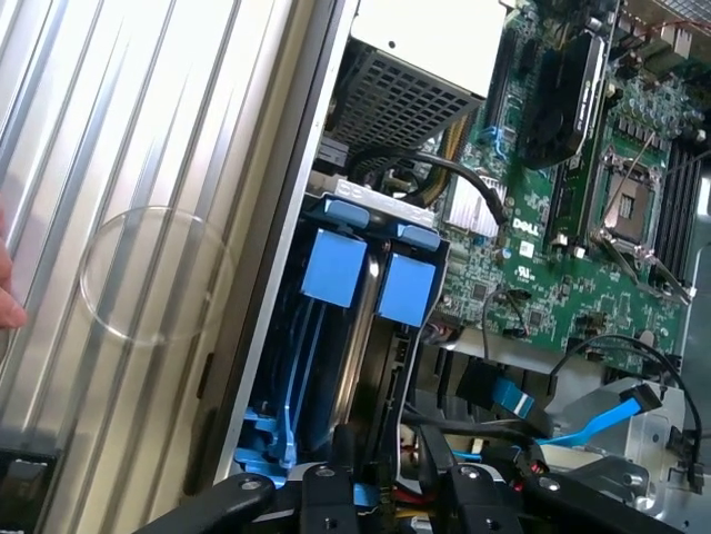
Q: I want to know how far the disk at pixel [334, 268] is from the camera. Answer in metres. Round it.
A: Approx. 0.17 m
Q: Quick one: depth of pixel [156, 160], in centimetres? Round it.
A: Approx. 30 cm
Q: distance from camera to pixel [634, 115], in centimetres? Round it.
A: Approx. 41 cm
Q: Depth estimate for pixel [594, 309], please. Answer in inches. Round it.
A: Approx. 15 in
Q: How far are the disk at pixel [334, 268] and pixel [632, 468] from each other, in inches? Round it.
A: Approx. 7 in
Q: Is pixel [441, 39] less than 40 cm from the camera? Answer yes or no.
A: Yes
